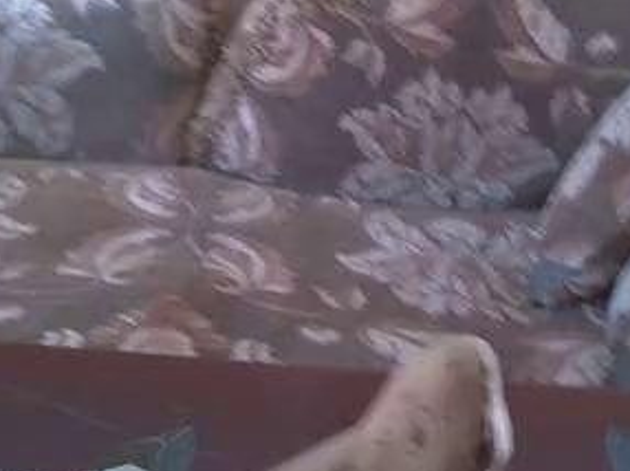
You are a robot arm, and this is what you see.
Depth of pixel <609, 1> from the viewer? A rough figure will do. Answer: 1140 millimeters
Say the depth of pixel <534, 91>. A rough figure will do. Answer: 1183 millimeters
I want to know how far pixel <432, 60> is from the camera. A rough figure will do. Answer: 1178 millimeters
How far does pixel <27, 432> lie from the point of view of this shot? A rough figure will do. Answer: 296 millimeters
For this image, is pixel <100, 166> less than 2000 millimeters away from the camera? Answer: yes
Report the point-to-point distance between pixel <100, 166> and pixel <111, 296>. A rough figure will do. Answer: 337 millimeters
